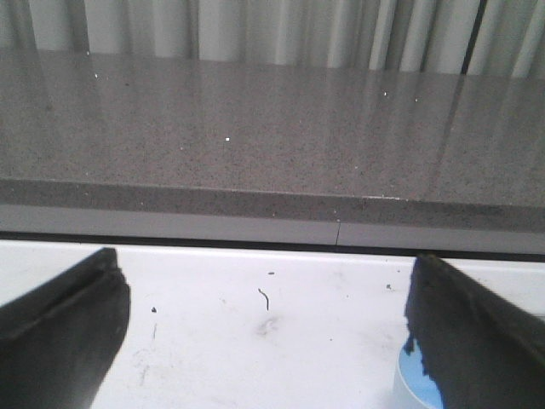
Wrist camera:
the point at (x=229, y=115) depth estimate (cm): 74.1
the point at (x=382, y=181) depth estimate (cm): 55.6
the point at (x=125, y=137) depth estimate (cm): 63.6
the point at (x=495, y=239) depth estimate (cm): 56.1
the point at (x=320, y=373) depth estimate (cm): 41.1
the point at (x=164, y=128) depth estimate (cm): 67.6
